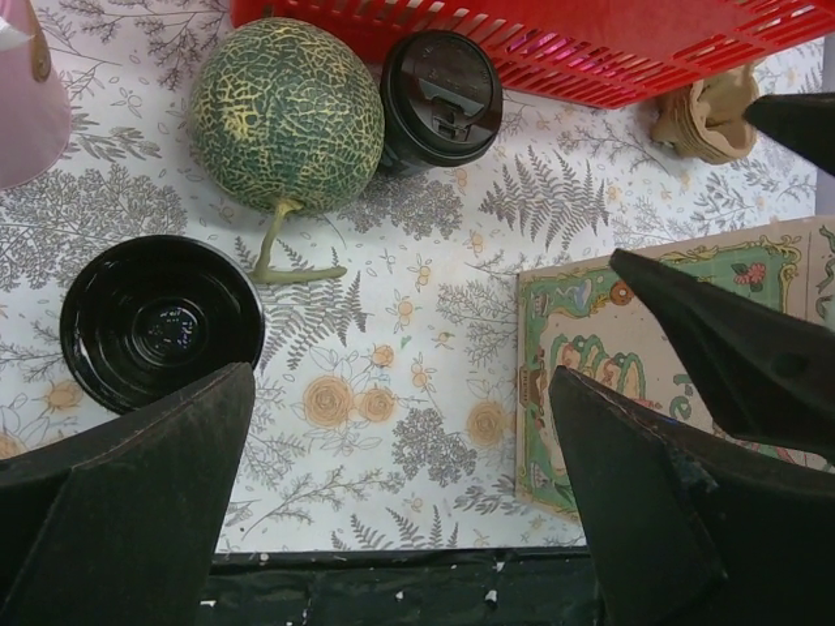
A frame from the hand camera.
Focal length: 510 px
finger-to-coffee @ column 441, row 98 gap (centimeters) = 24
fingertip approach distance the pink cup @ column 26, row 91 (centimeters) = 16
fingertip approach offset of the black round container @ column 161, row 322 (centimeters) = 12
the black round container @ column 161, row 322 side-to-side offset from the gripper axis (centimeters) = left by 15
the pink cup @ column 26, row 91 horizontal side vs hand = left
